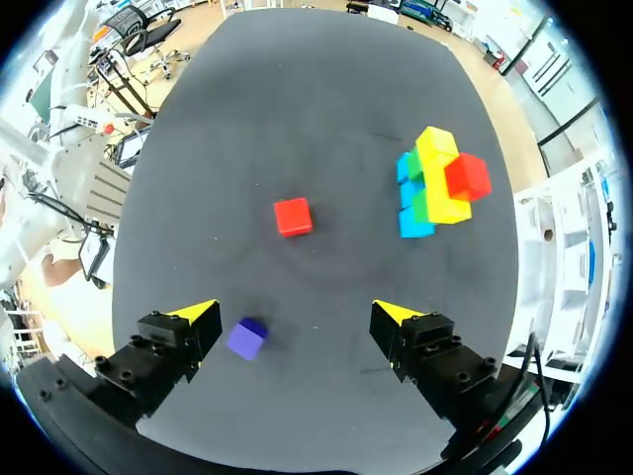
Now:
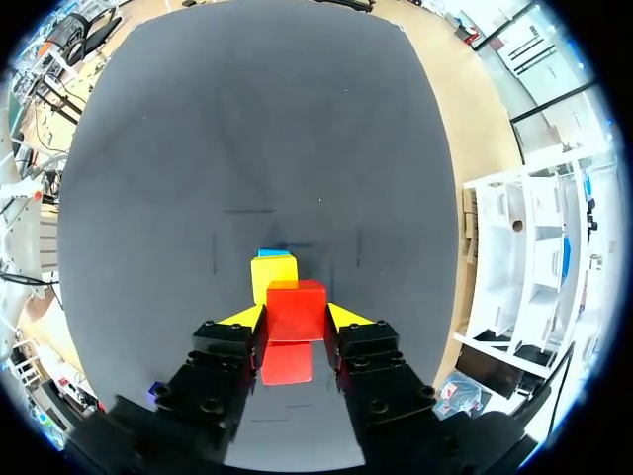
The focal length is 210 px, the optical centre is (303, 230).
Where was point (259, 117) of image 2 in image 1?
[382, 83]
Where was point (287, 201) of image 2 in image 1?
[412, 135]
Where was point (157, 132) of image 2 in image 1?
[298, 74]
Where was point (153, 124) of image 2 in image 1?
[292, 69]
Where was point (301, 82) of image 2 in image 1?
[402, 71]
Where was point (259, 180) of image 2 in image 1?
[392, 118]
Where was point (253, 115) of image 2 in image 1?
[377, 81]
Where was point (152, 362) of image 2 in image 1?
[251, 281]
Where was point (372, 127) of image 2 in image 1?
[451, 107]
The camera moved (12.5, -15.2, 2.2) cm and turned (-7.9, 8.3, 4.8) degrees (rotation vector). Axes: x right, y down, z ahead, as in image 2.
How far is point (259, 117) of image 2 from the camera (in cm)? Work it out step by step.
Match in image 1: (382, 83)
Lens distortion: too large to triangulate
Depth: about 22.3 cm
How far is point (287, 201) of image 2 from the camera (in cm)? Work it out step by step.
Match in image 1: (412, 135)
Lens distortion: too large to triangulate
Depth: about 22.4 cm
